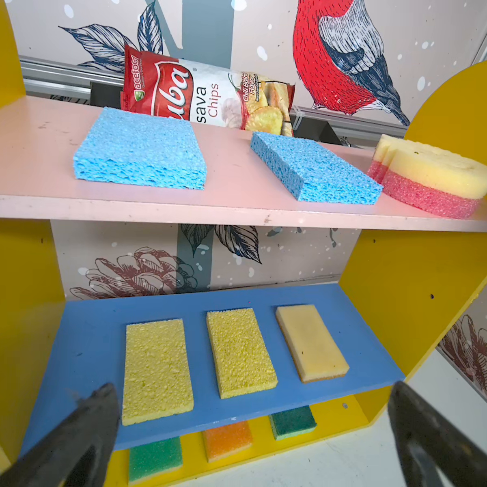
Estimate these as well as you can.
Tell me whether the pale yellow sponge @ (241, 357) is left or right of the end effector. left
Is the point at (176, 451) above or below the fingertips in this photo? below
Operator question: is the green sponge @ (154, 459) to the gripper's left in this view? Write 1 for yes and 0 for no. 1
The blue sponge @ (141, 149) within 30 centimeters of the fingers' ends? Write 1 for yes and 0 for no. 1
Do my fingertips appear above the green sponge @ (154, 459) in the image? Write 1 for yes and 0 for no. 1
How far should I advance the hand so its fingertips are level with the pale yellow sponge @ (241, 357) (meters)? 0.206 meters
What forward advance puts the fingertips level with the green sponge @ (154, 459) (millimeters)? 146 millimeters
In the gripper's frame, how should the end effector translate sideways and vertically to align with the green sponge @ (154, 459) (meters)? left 0.130 meters; down 0.330 meters
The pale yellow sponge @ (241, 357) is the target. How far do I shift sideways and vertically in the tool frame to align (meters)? left 0.011 meters; down 0.218 meters
